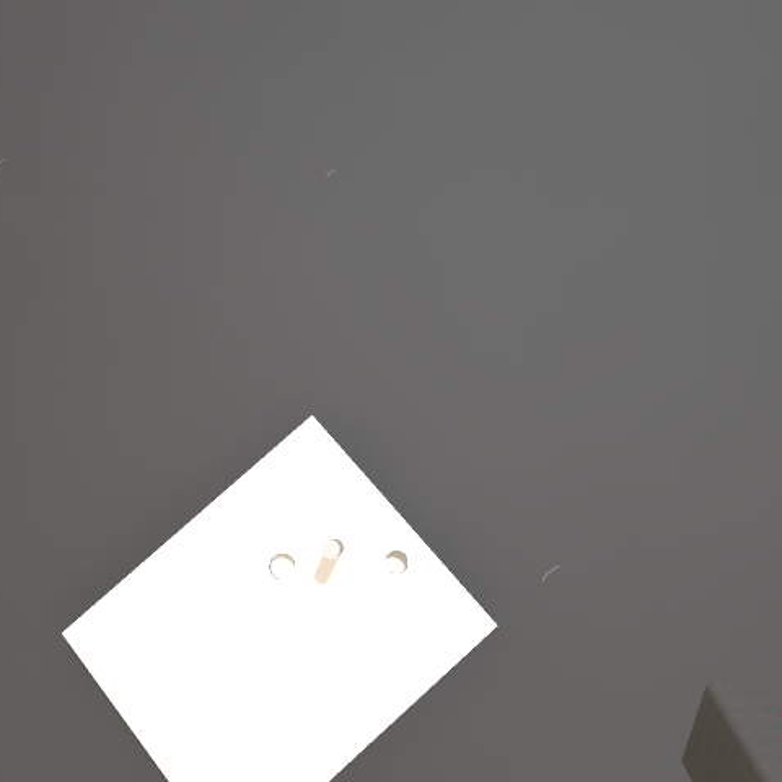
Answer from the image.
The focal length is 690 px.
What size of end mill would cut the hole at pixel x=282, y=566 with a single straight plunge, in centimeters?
1
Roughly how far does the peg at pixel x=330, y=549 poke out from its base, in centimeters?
2
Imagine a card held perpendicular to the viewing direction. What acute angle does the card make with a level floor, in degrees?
11
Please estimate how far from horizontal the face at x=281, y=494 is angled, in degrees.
0
